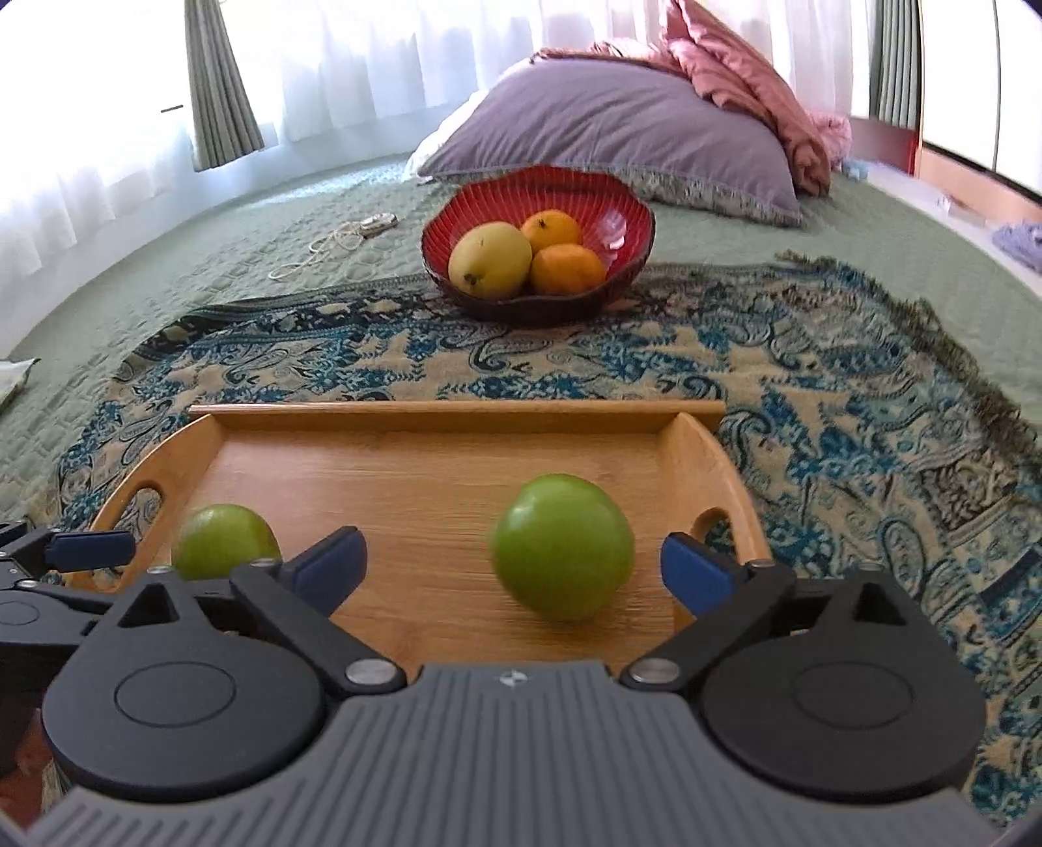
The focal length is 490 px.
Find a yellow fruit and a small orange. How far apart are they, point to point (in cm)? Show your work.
Yellow fruit: at (490, 262), depth ≈ 38.2 cm
Small orange: at (562, 269), depth ≈ 39.7 cm
Difference in the image plane ≈ 6.0 cm
Depth difference = 39.7 - 38.2 = 1.5 cm
Straight-line distance = sqrt(difference in the image plane^2 + depth difference^2) = sqrt(6.0^2 + 1.5^2) = 6.2 cm
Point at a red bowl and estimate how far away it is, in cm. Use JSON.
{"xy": [617, 225], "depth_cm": 42.5}
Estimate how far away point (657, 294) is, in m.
0.419
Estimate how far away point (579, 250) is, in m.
0.403
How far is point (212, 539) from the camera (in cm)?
16.2
